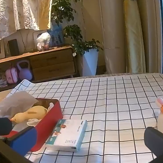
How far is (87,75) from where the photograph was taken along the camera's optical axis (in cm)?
207.0

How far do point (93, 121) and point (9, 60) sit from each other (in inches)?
65.86

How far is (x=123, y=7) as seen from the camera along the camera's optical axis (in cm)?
165.1

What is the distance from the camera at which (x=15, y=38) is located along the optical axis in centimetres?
205.9

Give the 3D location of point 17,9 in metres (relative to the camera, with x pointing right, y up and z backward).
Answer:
(-0.803, 0.903, -1.827)

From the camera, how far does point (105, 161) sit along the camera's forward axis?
1.097 feet

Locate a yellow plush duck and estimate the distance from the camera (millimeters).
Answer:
(31, 112), 456 millimeters

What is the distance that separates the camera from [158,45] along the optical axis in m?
1.622

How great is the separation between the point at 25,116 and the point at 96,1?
6.077 feet

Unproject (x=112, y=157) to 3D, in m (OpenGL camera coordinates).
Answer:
(0.067, -0.172, -0.341)

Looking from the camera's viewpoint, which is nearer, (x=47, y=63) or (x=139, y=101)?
(x=139, y=101)

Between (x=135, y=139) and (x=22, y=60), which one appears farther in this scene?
(x=22, y=60)

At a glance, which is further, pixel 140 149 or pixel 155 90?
pixel 155 90

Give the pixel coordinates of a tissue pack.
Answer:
(67, 135)

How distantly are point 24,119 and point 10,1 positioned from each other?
1897 mm

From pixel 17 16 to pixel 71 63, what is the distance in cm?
91.4

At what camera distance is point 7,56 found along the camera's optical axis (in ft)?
6.750

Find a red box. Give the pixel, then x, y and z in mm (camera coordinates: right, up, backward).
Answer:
[48,124], at (-95, -123, -457)

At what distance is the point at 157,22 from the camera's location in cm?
154.5

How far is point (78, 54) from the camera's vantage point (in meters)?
1.960
